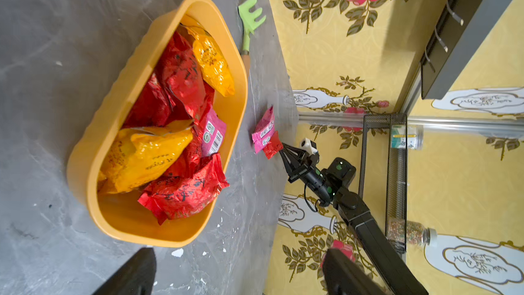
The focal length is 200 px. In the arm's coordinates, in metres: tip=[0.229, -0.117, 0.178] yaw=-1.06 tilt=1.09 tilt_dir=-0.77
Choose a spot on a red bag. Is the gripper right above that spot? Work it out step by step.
Red bag: pixel (177, 197)
Going straight down, the gripper lands at: (73, 190)
Error right in the picture ≈ 0.078 m
Error up in the picture ≈ -0.030 m
Picture right, in the arm's axes = (cos(yaw), sin(yaw)) = (cos(-1.06), sin(-1.06)) = (0.489, -0.872)
Picture up, in the arm's axes = (-sin(yaw), cos(yaw)) = (0.872, 0.489)
Move = error right × picture right + error up × picture up = 0.078 × (0.489, -0.872) + (-0.030) × (0.872, 0.489) = (0.012, -0.083) m
New position = tip + move = (0.229, -0.117) + (0.012, -0.083) = (0.241, -0.200) m
Distance to move = √(0.012² + (-0.083)²) = 0.084 m
Lined up (within 0.02 m)? 0.084 ≥ 0.02, so no
